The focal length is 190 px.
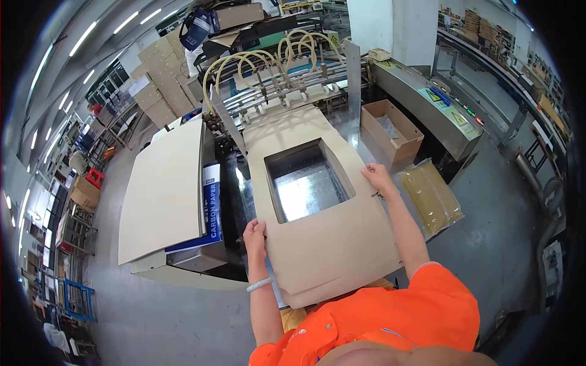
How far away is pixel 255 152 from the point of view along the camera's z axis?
0.710 metres

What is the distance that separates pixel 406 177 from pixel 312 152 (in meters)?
0.401

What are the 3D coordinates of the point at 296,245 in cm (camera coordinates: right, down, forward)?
(1.3, 16.2, 49.6)

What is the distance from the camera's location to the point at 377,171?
0.477m

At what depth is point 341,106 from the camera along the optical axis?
895 millimetres

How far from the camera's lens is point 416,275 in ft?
0.897

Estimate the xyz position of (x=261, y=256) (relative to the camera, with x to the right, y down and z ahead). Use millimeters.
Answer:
(-76, 179, 446)

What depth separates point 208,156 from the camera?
0.689 meters

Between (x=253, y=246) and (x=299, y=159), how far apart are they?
0.437m

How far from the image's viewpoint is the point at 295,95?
82.3 cm

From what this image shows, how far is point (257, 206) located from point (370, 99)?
77.3cm

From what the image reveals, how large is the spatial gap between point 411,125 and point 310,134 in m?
0.421

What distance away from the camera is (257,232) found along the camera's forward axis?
0.484 m

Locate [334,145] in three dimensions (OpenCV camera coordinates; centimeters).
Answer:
(14.7, -13.8, 62.2)

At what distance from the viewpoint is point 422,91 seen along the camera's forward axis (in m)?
0.521

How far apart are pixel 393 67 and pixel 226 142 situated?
0.923 m

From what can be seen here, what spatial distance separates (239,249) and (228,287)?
1.956 ft

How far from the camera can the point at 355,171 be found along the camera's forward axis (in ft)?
1.766
